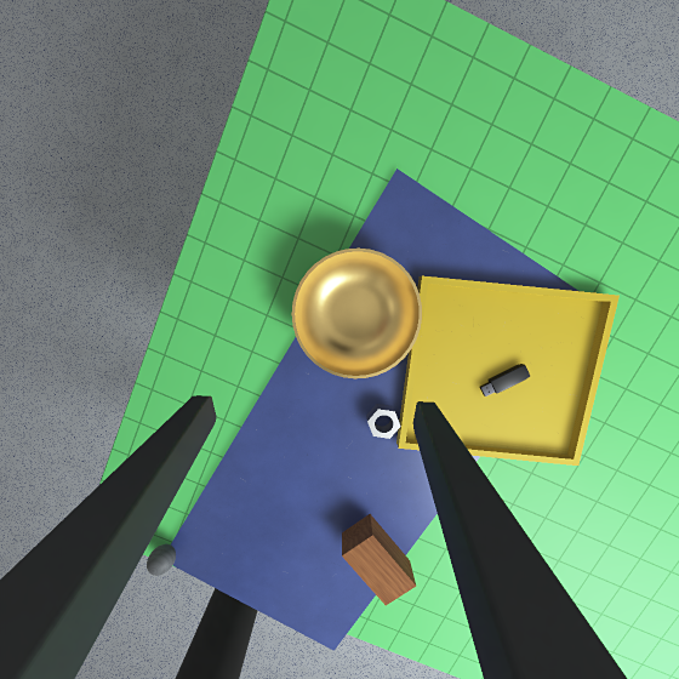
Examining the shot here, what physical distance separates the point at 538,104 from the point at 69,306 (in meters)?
1.447

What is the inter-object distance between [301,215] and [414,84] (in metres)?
0.168

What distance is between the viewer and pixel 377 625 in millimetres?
376

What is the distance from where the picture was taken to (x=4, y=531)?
1.214 meters

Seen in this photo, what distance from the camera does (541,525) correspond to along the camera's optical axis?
0.352 metres

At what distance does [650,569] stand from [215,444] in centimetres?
56.5

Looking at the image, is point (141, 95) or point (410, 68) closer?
point (410, 68)

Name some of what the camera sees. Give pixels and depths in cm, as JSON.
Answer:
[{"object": "ball", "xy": [160, 559], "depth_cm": 33.4}, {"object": "plug", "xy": [506, 380], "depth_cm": 31.1}, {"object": "block", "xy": [377, 559], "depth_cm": 32.2}, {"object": "bowl", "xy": [357, 313], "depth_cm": 31.0}, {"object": "nut", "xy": [387, 428], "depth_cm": 32.3}, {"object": "tray", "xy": [496, 342], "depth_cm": 31.3}]

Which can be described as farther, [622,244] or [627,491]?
[627,491]

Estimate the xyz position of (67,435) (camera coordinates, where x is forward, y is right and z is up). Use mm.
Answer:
(1145, -1095, -388)

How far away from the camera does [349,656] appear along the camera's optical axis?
1.286m

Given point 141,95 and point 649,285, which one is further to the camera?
point 141,95

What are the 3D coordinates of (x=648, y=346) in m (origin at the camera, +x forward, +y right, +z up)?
(0.318, 0.344, -0.007)

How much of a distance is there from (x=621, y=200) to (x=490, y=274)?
0.151 metres

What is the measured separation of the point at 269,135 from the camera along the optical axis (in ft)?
0.954

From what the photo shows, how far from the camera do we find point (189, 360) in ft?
1.072

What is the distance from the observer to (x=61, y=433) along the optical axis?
1144 mm

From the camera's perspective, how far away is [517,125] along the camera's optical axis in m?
0.287
